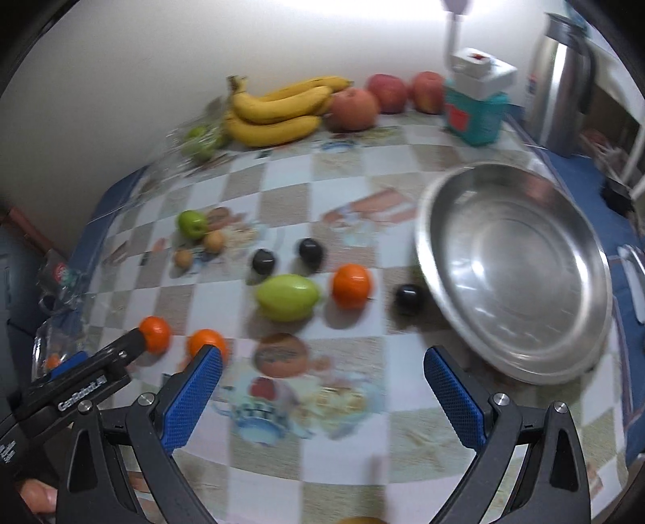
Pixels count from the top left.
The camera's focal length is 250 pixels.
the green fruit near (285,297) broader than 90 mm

No.

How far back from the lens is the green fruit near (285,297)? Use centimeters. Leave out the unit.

18.8

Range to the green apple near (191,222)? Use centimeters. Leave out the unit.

26.5

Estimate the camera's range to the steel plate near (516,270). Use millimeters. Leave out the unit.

184

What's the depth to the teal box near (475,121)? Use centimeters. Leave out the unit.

23.1

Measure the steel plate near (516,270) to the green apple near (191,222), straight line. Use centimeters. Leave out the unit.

35.8

